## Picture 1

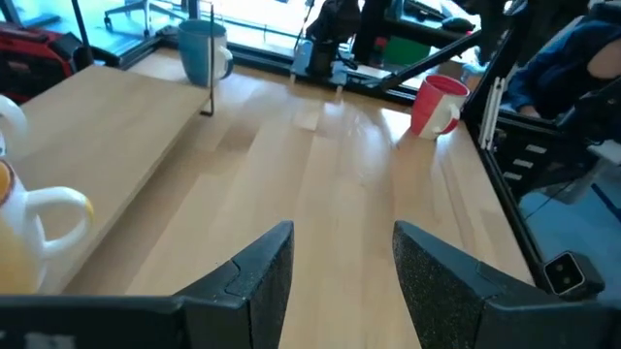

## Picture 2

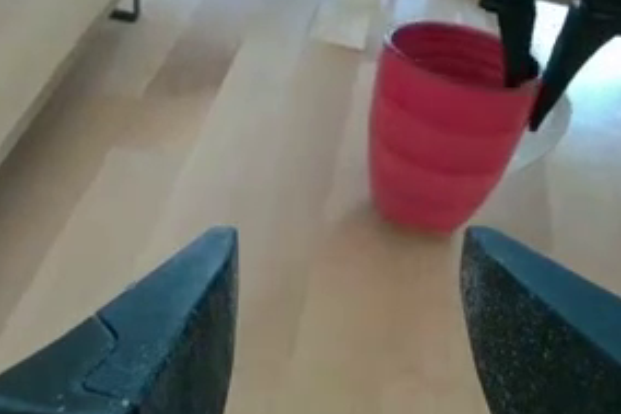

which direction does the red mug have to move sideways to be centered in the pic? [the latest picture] Left.
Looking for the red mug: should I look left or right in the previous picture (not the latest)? Right.
